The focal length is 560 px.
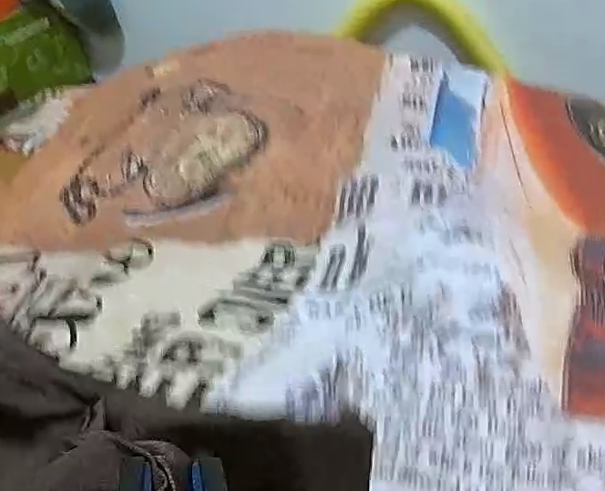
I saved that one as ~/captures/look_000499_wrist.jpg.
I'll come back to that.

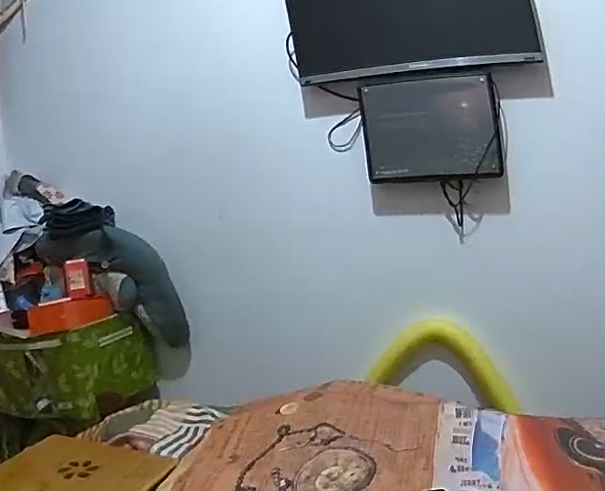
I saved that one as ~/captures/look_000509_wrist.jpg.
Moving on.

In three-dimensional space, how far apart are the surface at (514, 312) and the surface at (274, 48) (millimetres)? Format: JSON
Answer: {"answer_mm": 1081}
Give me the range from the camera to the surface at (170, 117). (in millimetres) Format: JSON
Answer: {"answer_mm": 1904}
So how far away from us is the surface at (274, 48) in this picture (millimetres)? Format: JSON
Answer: {"answer_mm": 1748}
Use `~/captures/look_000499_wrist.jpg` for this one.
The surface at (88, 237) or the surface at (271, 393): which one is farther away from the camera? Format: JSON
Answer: {"answer": "surface at (88, 237)"}
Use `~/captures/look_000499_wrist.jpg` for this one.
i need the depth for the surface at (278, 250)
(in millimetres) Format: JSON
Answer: {"answer_mm": 399}
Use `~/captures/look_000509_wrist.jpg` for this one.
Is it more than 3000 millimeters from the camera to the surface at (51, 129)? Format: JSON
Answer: {"answer": false}
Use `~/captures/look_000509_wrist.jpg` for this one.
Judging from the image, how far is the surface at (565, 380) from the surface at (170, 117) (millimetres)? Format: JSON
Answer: {"answer_mm": 1539}
